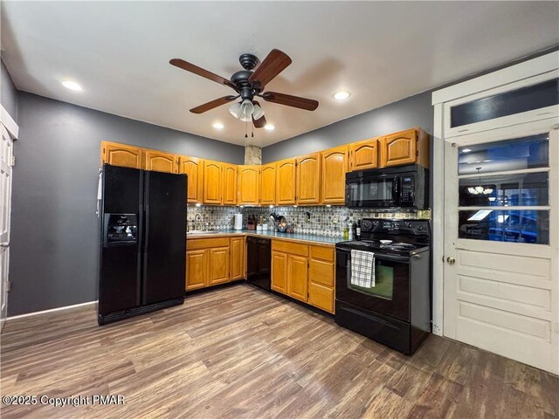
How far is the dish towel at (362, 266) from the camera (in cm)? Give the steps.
Edge pixels: (362, 250), (362, 287)
Real span ≈ 38.2 cm
Span in the image = 287 − 250 = 37 px
Focal length ≈ 230 px
Depth = focal length × real span / span in the image = 230 × 38.2 / 37 = 237.5 cm
